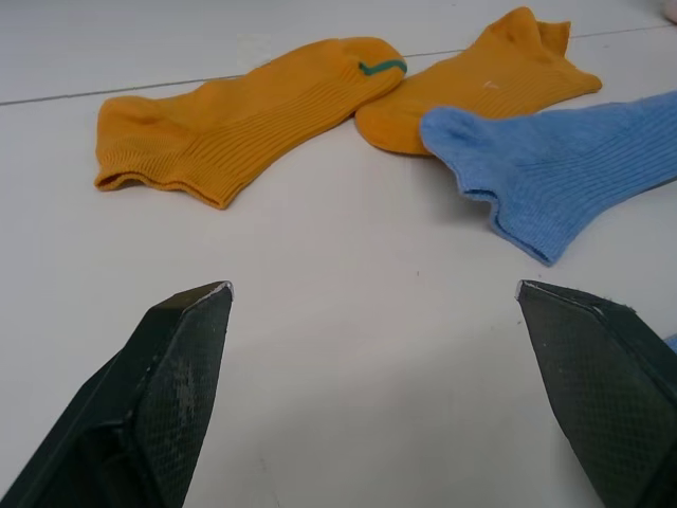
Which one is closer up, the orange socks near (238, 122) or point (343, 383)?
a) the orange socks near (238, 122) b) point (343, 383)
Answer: b)
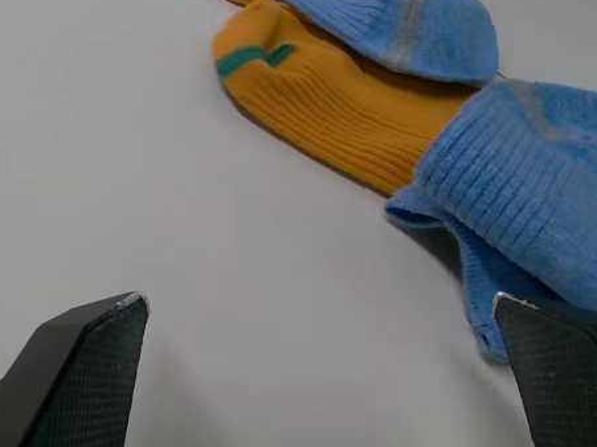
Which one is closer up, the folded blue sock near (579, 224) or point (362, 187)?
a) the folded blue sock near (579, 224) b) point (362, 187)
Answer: a)
